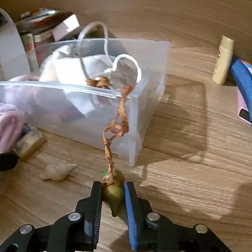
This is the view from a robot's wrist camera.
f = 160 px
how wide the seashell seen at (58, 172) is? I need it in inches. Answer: 0.6in
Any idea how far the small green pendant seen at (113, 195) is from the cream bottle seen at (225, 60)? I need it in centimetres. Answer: 29.8cm
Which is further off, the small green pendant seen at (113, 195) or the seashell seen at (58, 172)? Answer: The seashell
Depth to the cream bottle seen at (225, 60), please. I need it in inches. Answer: 7.8in
